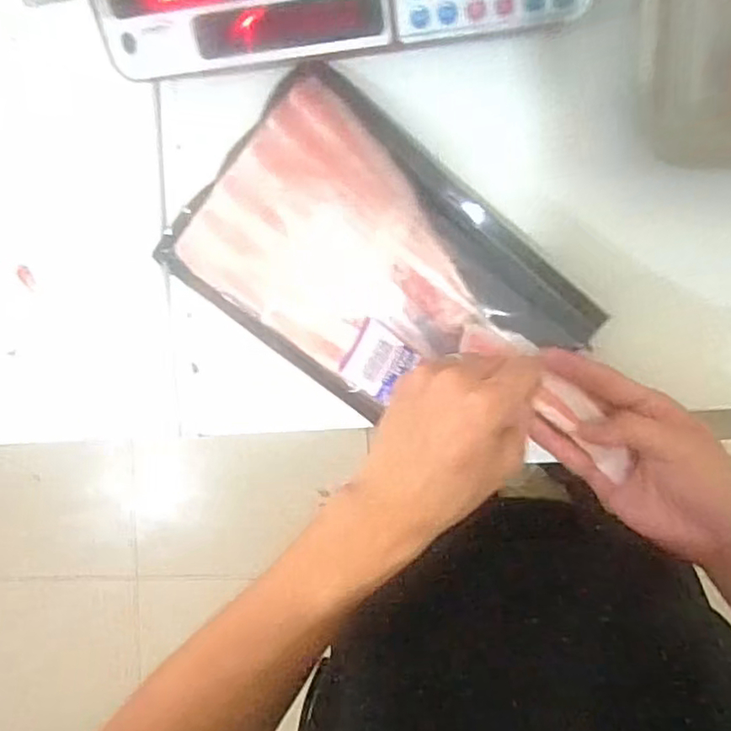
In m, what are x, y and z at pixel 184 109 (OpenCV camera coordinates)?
(-0.142, -0.201, 0.509)

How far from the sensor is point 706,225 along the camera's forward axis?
466 millimetres

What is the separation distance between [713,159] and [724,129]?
0.068 feet

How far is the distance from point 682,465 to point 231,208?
355 millimetres

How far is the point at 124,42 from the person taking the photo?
469 millimetres

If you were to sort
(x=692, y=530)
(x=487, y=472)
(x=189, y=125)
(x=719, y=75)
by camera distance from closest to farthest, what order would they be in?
(x=487, y=472) → (x=692, y=530) → (x=719, y=75) → (x=189, y=125)

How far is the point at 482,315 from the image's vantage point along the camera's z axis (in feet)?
1.49

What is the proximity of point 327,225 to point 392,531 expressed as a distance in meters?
0.23

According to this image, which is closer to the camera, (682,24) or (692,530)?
(692,530)

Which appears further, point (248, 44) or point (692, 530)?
point (248, 44)

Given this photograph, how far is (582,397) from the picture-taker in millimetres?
429

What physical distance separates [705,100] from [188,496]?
162.4 centimetres

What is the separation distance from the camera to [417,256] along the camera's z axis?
1.527ft

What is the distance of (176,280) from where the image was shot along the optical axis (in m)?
0.51

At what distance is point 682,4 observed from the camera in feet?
1.49

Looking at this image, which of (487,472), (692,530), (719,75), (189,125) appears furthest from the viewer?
(189,125)

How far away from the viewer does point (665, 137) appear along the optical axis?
18.49 inches

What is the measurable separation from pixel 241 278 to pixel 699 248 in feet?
1.11

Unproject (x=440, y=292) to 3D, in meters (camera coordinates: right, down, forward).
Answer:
(0.054, -0.052, 0.462)

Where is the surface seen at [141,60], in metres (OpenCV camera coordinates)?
(-0.165, -0.225, 0.479)

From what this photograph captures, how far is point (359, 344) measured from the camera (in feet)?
1.52

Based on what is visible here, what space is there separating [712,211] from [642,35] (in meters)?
0.13

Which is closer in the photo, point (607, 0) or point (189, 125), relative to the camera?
point (607, 0)
